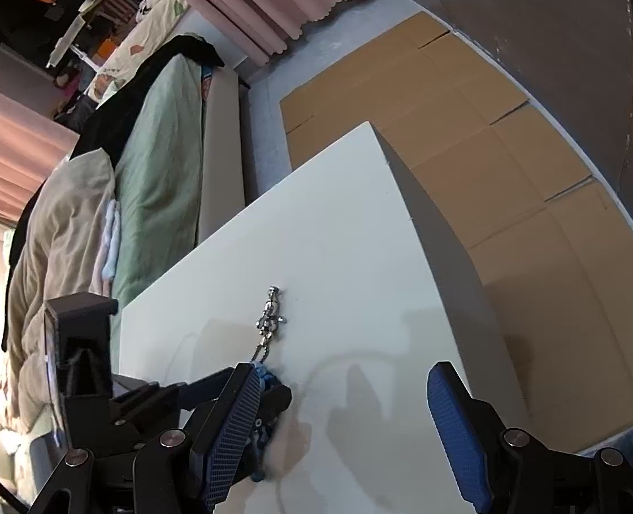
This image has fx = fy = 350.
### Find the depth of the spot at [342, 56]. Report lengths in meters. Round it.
1.19 meters.

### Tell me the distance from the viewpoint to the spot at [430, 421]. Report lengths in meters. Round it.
0.17 meters.

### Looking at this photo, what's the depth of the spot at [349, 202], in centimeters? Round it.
26 centimeters.

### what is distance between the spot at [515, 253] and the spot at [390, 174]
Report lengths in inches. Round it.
18 inches.

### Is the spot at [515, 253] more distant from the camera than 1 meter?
No.

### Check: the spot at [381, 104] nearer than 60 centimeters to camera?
No.

